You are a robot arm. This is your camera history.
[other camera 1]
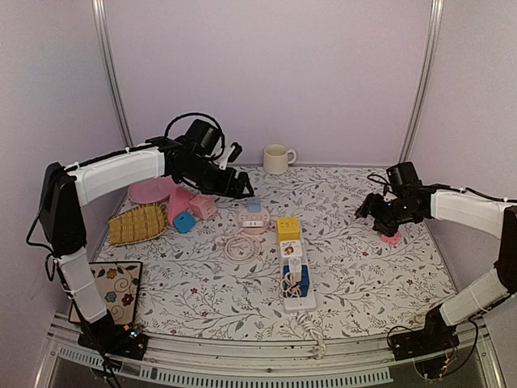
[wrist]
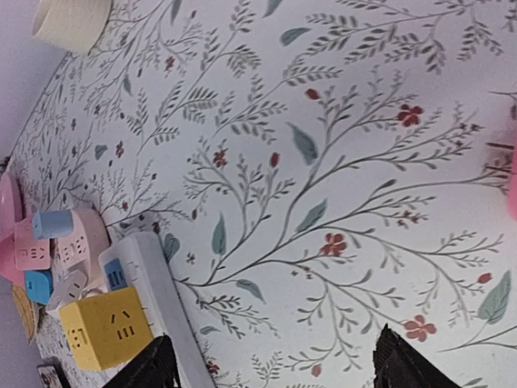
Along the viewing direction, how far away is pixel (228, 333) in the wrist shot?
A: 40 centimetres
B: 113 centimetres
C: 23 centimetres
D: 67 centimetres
C
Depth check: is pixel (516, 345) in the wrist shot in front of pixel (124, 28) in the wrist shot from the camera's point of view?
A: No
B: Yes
B
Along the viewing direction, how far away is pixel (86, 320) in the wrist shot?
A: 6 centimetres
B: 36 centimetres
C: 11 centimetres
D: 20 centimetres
D
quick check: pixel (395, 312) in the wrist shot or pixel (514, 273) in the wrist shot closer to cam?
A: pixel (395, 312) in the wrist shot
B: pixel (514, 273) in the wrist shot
B
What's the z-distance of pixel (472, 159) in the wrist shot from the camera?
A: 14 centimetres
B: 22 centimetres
A
